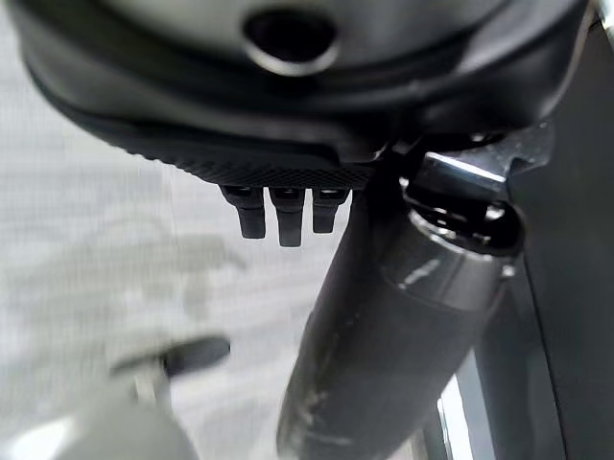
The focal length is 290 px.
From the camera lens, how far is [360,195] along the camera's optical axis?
0.077m

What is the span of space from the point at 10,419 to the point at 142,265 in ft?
0.962

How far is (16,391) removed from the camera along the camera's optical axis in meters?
0.447

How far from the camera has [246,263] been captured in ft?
2.042

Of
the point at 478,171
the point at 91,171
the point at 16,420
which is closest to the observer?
the point at 478,171

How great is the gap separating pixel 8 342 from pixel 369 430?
0.645 meters

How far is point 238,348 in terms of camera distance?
59.0cm

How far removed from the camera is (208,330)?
0.575 meters

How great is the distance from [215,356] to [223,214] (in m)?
0.285

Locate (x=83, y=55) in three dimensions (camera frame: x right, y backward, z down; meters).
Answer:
(-0.036, -0.043, -0.028)

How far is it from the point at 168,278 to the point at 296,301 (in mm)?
263

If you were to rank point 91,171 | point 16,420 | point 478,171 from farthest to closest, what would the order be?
1. point 91,171
2. point 16,420
3. point 478,171

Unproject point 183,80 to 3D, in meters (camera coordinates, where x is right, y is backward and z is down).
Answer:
(-0.022, -0.047, -0.026)

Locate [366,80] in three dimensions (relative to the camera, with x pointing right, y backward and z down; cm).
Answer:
(0.7, -4.5, -2.5)

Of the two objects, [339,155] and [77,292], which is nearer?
[339,155]

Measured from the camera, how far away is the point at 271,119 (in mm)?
52

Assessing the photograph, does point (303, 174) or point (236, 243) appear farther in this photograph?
point (236, 243)

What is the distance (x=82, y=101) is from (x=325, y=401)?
87mm

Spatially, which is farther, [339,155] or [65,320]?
[65,320]

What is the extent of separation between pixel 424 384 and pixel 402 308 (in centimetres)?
2.4

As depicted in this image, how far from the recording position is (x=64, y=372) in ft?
1.559

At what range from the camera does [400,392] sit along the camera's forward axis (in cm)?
7.4

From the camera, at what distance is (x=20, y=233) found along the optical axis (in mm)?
486
